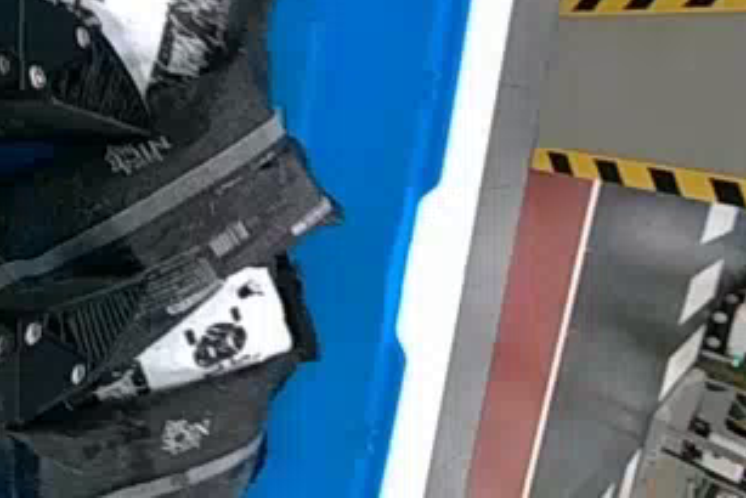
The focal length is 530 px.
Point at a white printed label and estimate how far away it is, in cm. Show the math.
Position in the image: (232, 334)
Edge pixels: (139, 361), (281, 304)
Size in the image = √((281 - 139)² + (361 - 304)²) = 153 px
Actual size ≈ 6.6 cm
Distance = focal length × actual size / size in the image = 530 × 6.6 / 153 = 22.9 cm
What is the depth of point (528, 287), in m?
2.63
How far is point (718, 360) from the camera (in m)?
7.29
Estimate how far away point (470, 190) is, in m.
0.43
